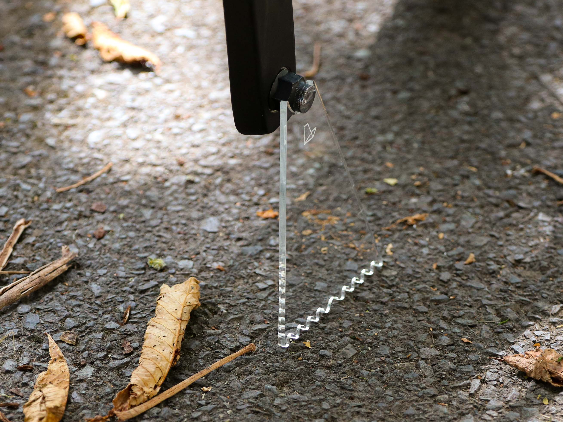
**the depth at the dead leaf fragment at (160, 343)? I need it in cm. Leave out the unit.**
41.3

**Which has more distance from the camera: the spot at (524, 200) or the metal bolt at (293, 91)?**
spot at (524, 200)

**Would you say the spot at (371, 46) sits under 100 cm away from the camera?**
Yes

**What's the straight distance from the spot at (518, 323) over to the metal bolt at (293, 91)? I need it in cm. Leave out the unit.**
16.8

